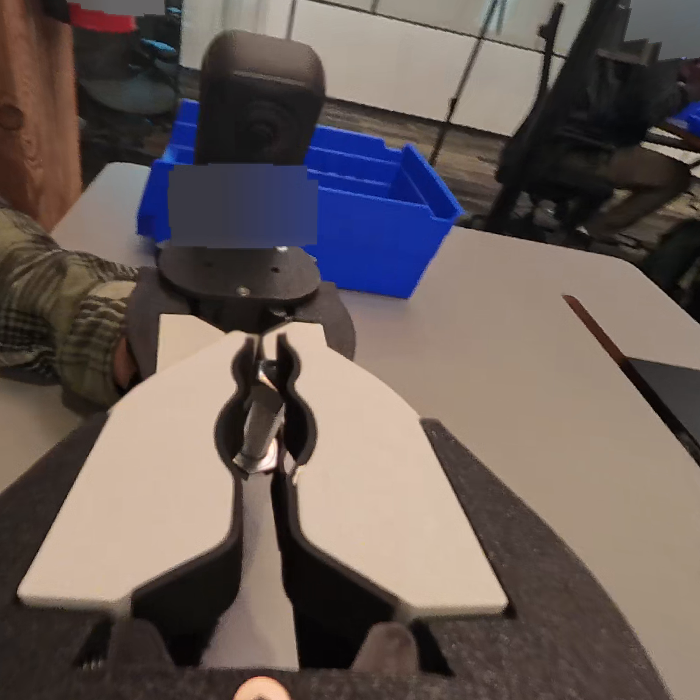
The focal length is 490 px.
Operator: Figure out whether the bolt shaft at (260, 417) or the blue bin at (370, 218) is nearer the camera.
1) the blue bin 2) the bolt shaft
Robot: 2) the bolt shaft
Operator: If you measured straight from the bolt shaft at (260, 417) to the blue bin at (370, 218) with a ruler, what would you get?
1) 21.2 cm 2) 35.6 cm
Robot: 2) 35.6 cm
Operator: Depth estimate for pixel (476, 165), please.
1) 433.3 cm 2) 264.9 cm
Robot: 1) 433.3 cm
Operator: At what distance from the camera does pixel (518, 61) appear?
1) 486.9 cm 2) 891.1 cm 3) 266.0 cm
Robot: 1) 486.9 cm
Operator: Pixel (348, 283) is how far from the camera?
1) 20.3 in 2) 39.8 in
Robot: 1) 20.3 in
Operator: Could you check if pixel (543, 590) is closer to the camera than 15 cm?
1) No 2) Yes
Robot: 2) Yes
